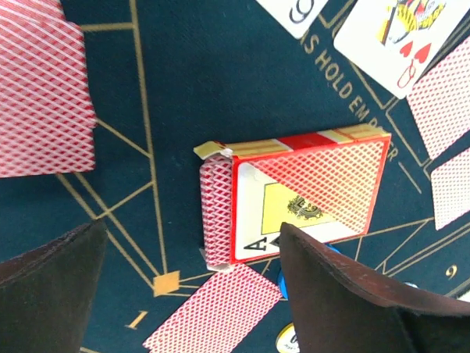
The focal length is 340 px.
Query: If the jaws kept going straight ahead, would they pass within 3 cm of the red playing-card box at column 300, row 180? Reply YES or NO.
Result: NO.
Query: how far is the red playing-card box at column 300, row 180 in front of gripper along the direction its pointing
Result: 3.2 cm from the fingertips.
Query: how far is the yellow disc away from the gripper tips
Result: Approximately 18.0 cm.
